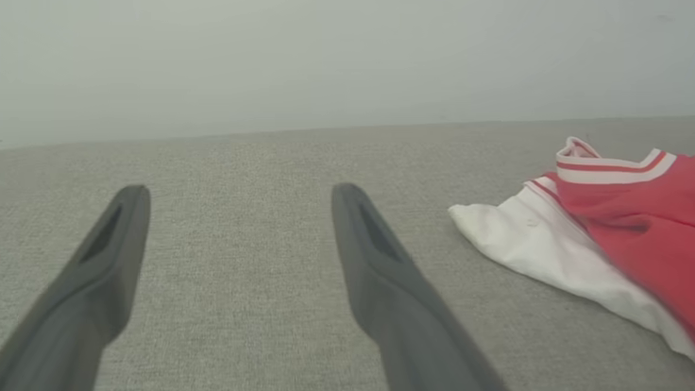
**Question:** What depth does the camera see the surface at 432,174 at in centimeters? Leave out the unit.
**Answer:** 39.5

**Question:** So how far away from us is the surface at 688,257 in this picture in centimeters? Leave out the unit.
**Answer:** 25.5

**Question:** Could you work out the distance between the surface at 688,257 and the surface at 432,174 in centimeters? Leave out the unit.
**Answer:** 17.7

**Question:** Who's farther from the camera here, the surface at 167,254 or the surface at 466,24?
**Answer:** surface at 466,24

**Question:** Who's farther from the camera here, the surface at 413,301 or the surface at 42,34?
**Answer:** surface at 42,34

